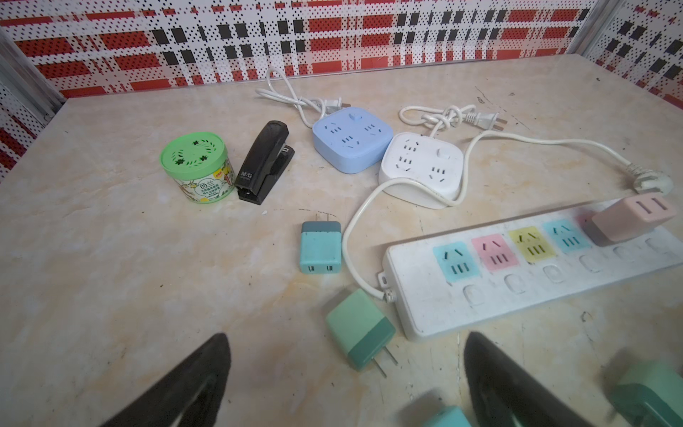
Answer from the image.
Query: depth of the green plug @ (360, 328)
(in centimeters) Leave out the unit.
Result: 19.3
Query: Which is the more distant of the pink adapter @ (628, 217) and the spot at (597, 191)?
Result: spot at (597, 191)
Query: Okay, the spot at (517, 84) versus the spot at (214, 138): which one's closer to the camera?
Result: spot at (214, 138)
Query: Work out how far the spot at (241, 282) is from the camera's viewpoint. (in centimeters) Leave out the unit.
Result: 23.9
Query: Tell me how far into the scene the spot at (291, 344) sits, measured from the camera. (in centimeters) Leave out the unit.
Result: 20.8
Query: What distance is the spot at (410, 38) from the camera at? (in centimeters) Leave out the unit.
Result: 56.0
Query: How far does the spot at (414, 74) lie from the point of view of this shot? (in centimeters) Leave out the unit.
Result: 51.7
